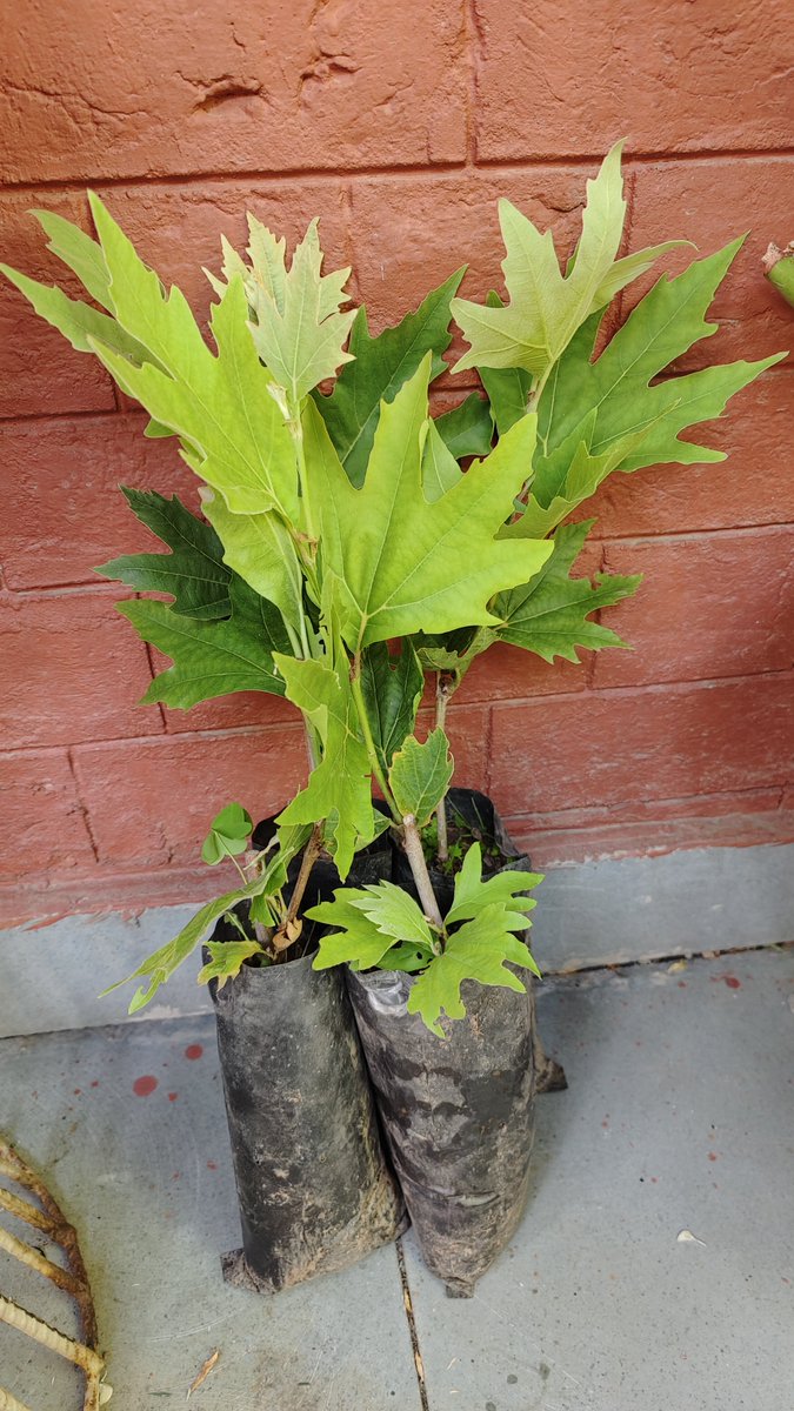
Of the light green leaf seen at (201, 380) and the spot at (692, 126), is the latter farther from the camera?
yep
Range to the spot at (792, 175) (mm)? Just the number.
742
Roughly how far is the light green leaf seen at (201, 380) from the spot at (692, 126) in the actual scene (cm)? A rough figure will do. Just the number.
44
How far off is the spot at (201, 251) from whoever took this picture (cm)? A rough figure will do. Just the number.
72
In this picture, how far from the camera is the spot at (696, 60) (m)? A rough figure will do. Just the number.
0.70
